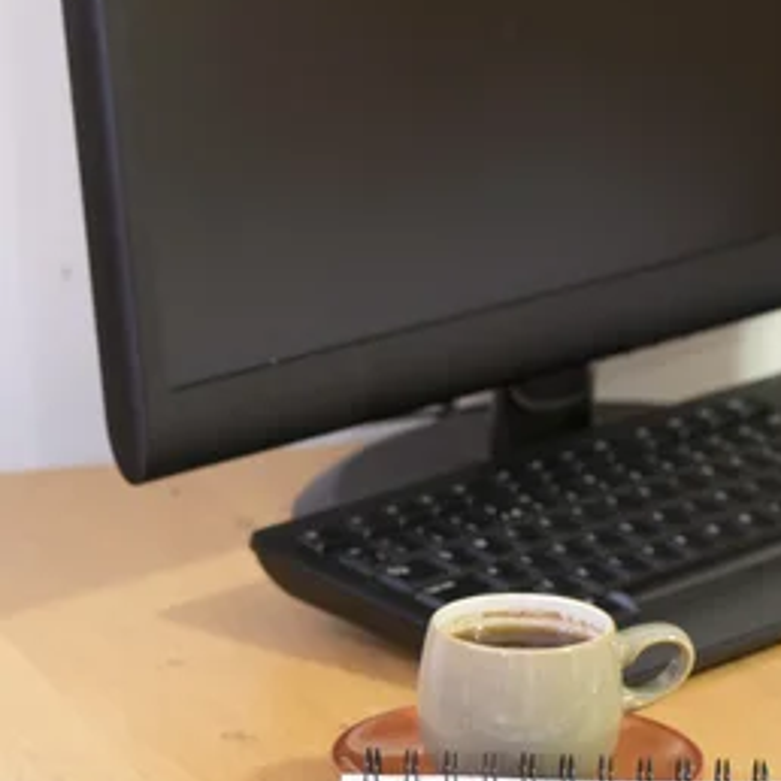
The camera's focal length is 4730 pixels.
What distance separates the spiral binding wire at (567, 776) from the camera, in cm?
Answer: 156.4 centimeters.
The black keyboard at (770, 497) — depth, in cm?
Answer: 178.7 centimeters.
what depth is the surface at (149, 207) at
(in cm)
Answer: 165.7 centimeters.
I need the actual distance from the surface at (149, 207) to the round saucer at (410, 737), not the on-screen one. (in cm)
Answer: 21.0 centimeters.
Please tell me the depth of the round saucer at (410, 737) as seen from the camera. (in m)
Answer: 1.608 meters.
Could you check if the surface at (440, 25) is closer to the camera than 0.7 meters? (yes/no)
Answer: No.
